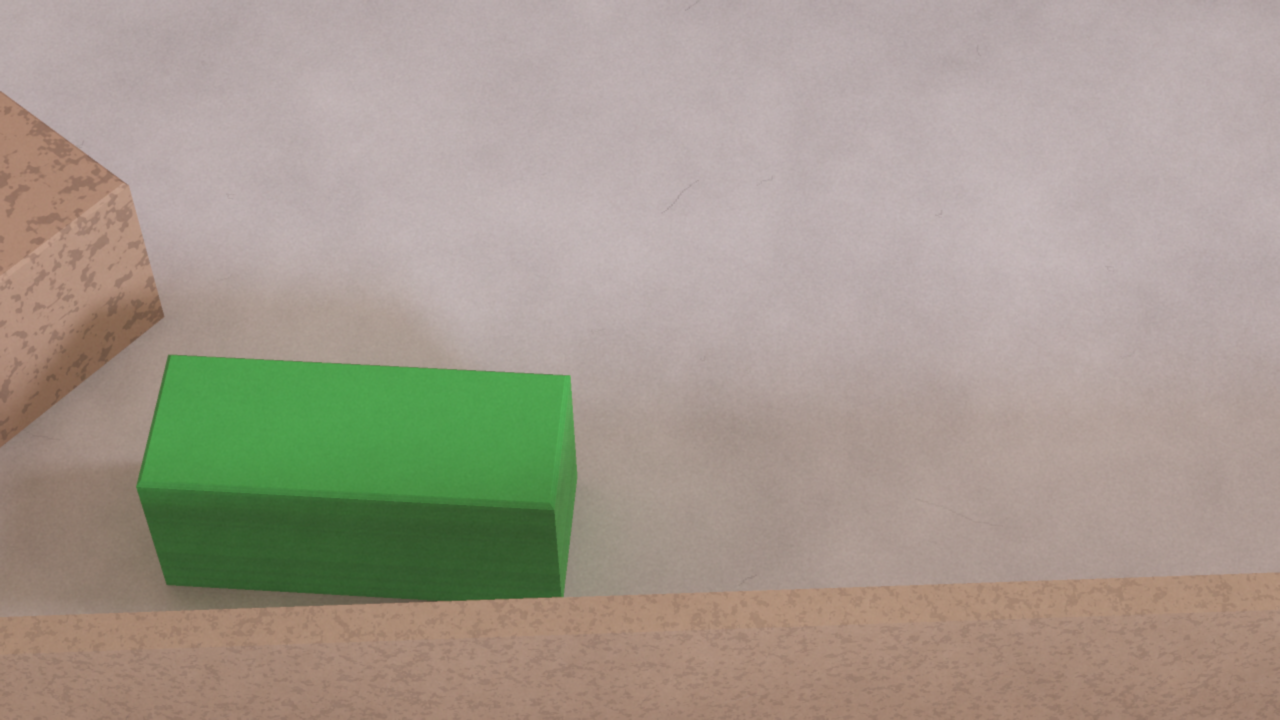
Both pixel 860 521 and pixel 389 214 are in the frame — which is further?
pixel 389 214

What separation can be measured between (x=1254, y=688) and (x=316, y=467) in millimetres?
185

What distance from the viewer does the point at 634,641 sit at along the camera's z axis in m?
0.441

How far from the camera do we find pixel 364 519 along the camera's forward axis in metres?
0.508

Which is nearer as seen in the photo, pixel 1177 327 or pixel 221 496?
pixel 221 496

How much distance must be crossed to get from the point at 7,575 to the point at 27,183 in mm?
83

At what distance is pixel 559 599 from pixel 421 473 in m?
0.071

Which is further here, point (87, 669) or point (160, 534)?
point (160, 534)

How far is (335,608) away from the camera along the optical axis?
443 millimetres

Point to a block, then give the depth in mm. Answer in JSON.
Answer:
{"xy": [360, 479], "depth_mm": 504}

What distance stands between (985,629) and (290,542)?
0.497ft

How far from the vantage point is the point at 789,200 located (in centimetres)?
59.7

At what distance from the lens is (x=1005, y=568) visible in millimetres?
534

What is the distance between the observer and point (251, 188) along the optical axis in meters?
0.603

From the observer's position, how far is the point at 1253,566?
533 mm

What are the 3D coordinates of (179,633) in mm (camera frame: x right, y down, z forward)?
(-80, 47, 441)

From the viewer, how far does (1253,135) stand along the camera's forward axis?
0.607 metres

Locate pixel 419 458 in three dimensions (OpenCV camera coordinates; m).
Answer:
(-0.044, 0.020, 0.507)
